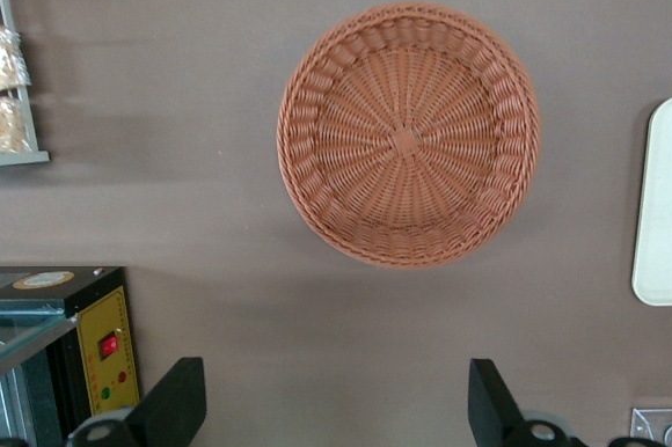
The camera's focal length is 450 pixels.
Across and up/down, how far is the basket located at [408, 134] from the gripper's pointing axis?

Right: 5.6 centimetres, then up: 9.2 centimetres.

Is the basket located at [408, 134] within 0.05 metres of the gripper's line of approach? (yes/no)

No.

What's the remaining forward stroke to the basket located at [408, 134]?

39.7 centimetres.

